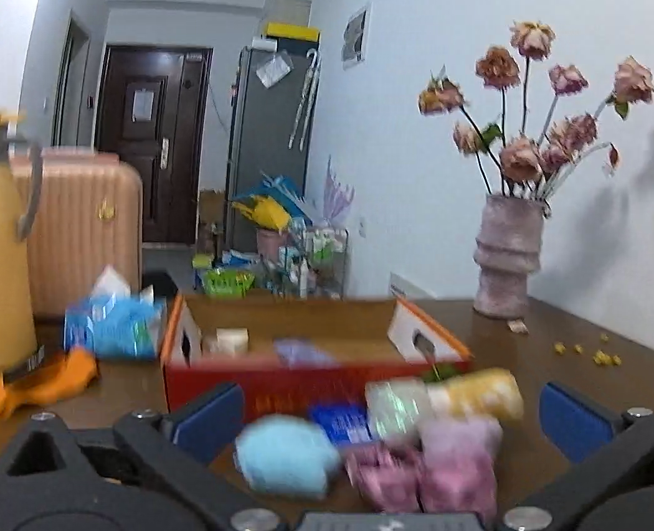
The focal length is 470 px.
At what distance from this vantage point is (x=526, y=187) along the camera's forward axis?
2.612 ft

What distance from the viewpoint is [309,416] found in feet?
1.475

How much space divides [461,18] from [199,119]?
12.217ft

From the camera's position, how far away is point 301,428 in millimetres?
392

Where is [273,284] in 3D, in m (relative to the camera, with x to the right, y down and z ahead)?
(-0.325, 0.111, 2.784)

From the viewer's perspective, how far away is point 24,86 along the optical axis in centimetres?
224.3

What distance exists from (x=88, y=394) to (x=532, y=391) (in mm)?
542

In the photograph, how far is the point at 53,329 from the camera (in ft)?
1.980

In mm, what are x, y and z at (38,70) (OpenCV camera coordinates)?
(-1941, -1254, 2433)

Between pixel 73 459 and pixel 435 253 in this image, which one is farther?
pixel 435 253

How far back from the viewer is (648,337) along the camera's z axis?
2.380ft

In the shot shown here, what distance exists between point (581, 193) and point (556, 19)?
46.3 centimetres

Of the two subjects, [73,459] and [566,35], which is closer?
[73,459]

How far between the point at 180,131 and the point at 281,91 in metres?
1.895

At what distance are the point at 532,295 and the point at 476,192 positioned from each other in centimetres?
38.9

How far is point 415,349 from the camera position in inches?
24.29

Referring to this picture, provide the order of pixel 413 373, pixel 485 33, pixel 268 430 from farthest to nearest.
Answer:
1. pixel 485 33
2. pixel 413 373
3. pixel 268 430

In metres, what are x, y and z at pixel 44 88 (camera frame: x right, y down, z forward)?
(-2.007, -1.208, 2.629)

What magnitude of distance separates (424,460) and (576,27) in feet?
3.395

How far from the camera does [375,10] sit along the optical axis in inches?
83.44

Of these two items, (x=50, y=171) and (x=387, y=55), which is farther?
(x=387, y=55)

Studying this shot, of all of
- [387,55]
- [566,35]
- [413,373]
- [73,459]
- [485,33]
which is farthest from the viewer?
[387,55]

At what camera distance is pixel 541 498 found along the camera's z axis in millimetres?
59
